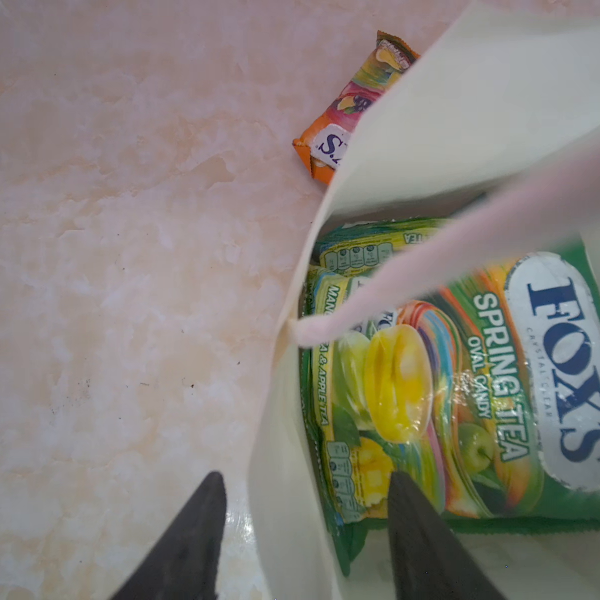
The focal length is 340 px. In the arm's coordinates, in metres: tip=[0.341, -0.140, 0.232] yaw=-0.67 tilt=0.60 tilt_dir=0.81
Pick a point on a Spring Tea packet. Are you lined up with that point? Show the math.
Spring Tea packet: pixel (513, 395)
Spot straight below the gripper: (295, 388)
Error right in the image: about 0.094 m
Error up in the image: about 0.016 m (measured in the arm's xy plane; from this camera angle, the point appears below the landing spot)
Image right, in the arm's axes = (cos(yaw), sin(yaw)) = (cos(-0.67), sin(-0.67)) = (0.784, -0.621)
Image up, in the arm's axes = (-sin(yaw), cos(yaw)) = (0.621, 0.784)
Move = error right * image right + error up * image up = 0.094 * (0.784, -0.621) + 0.016 * (0.621, 0.784) = (0.084, -0.046) m
New position = tip + move = (0.341, -0.140) + (0.084, -0.046) = (0.425, -0.186) m
Distance to move = sqrt(0.084^2 + (-0.046)^2) = 0.096 m
Lined up (within 0.02 m)? 0.096 >= 0.02, so no
